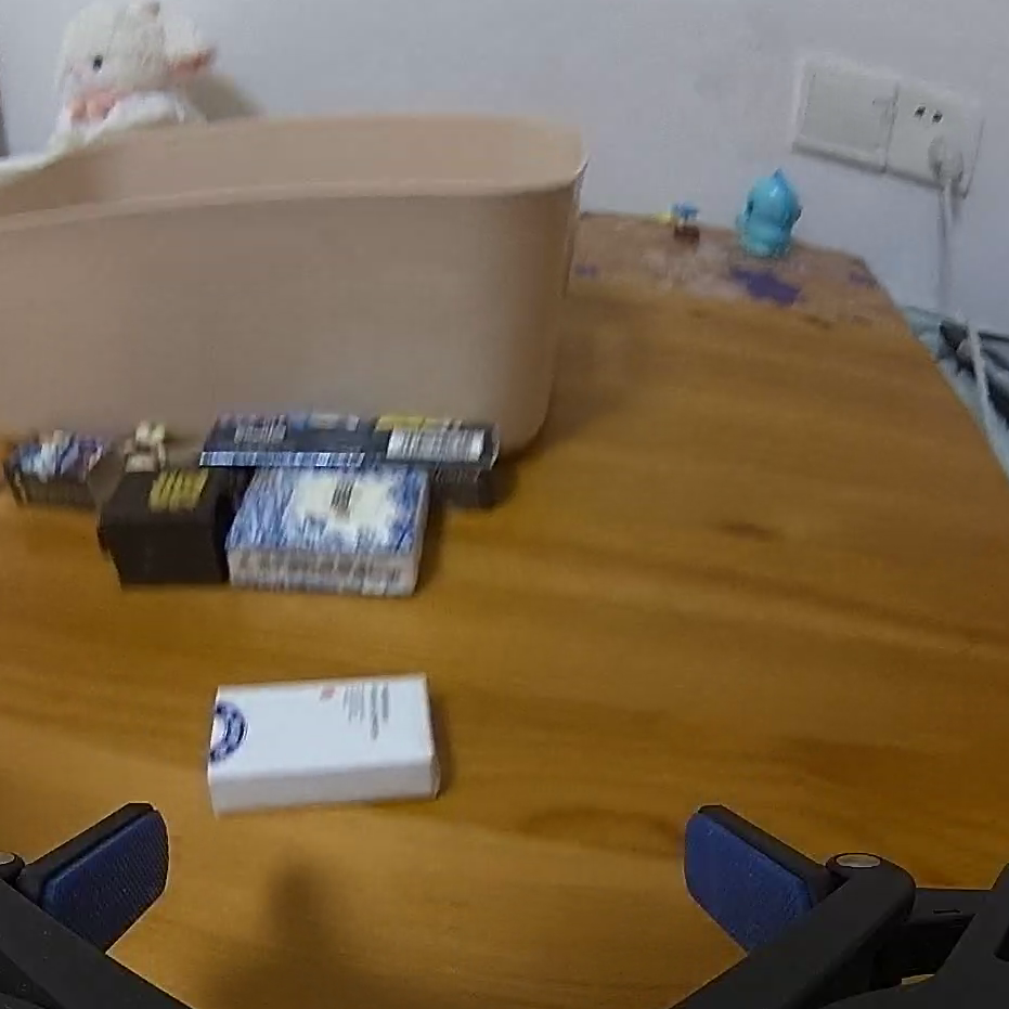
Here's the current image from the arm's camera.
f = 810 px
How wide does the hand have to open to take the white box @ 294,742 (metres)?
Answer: 0.034 metres
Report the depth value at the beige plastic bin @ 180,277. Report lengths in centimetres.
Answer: 26.7 centimetres
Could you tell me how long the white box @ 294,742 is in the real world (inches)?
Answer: 2.4 inches
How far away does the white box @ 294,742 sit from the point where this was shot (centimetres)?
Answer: 21.0 centimetres
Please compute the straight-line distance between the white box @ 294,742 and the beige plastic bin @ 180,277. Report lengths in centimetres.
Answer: 17.7 centimetres
